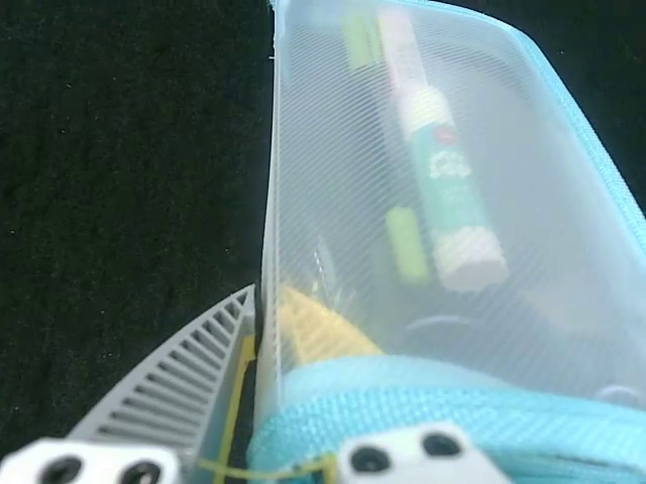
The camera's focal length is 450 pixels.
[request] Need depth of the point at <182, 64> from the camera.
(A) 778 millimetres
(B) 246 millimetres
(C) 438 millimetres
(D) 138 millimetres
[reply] B
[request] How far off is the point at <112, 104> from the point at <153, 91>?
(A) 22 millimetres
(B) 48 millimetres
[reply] A
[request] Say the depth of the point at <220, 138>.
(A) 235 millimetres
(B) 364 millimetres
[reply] A
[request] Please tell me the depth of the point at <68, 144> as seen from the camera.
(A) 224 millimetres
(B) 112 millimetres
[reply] A
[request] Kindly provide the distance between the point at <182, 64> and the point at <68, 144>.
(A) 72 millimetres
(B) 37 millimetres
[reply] A
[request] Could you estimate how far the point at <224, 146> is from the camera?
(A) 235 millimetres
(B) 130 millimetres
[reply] A
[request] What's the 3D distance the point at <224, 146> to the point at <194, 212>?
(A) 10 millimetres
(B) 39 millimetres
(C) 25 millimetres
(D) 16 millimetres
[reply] B
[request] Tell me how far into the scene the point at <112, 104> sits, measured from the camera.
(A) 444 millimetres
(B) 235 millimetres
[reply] B
